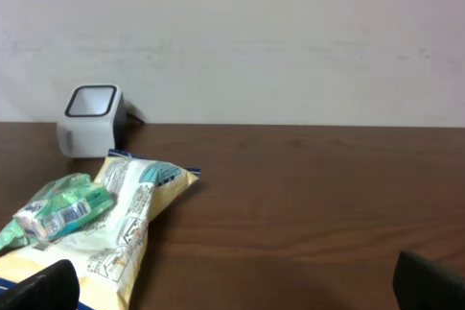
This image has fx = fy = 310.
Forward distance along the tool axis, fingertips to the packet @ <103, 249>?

5.7 in or so.

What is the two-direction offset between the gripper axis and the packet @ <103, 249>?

The in-plane displacement from the gripper axis to the packet @ <103, 249> amounts to 4.4 in to the left and 4.0 in down.

